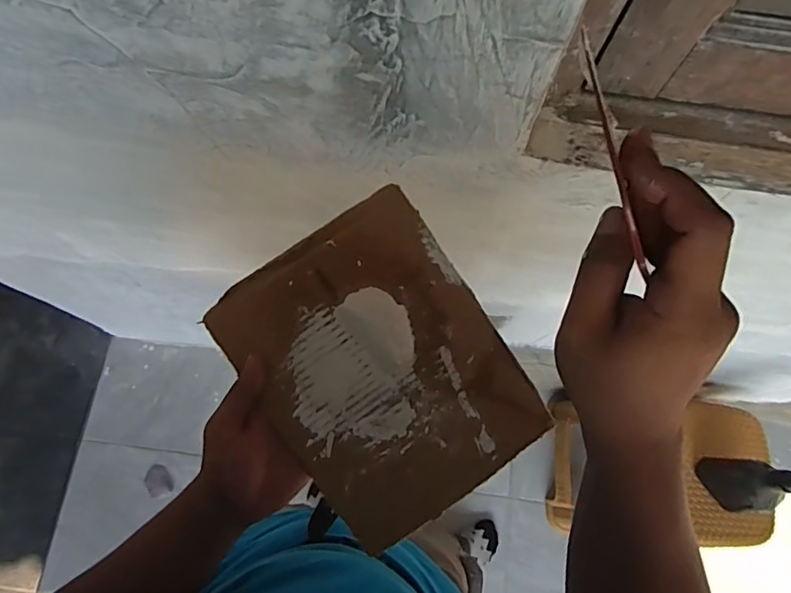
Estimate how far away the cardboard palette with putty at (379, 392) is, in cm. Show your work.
Endpoints: (296, 242), (468, 495)
True size ≈ 24.5 cm
Apparent size = √((468 - 296)² + (495 - 242)²) = 306 px
Focal length ≈ 520 px
Depth = focal length · true size / apparent size = 520 · 24.5 / 306 = 41.6 cm
